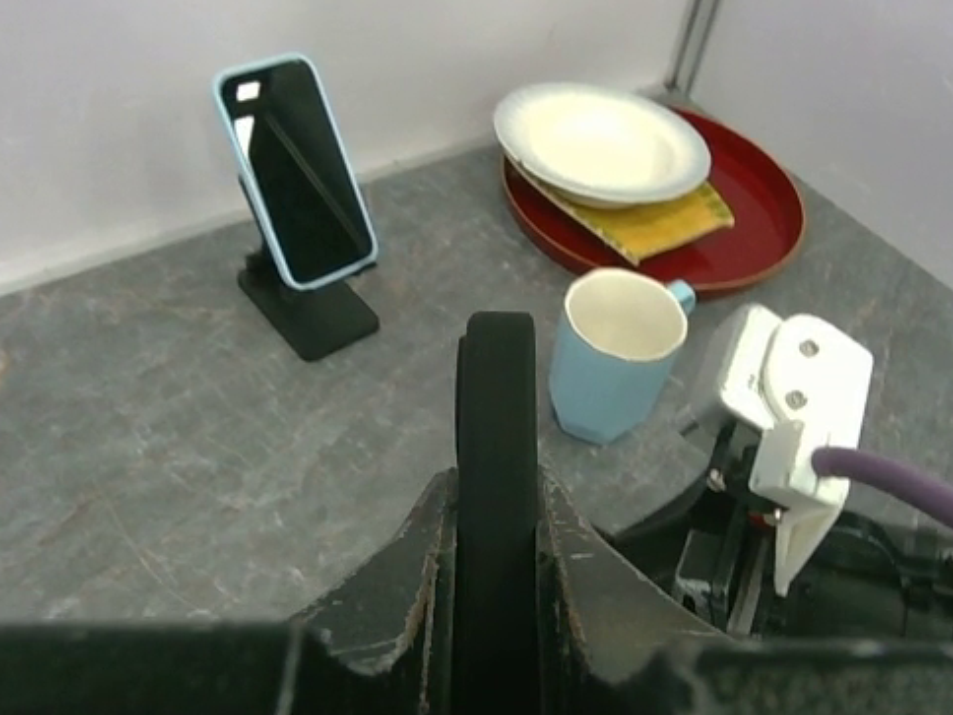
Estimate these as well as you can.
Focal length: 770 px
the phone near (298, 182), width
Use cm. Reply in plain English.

To fit around the phone near (298, 182), the fingers should spread 7.5 cm.

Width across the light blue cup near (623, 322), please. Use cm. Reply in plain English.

Side to side, the width of the light blue cup near (623, 322) is about 7.6 cm.

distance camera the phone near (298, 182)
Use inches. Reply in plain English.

From the viewpoint of this photo, the phone near (298, 182) is 21.0 in away.

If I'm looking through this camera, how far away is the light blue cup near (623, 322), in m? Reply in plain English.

The range from the camera to the light blue cup near (623, 322) is 0.527 m.

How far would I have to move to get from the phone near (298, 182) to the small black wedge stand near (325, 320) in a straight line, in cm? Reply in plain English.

The Euclidean distance from the phone near (298, 182) to the small black wedge stand near (325, 320) measures 11.8 cm.

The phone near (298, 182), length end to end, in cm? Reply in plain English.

The physical length of the phone near (298, 182) comes to roughly 15.3 cm.

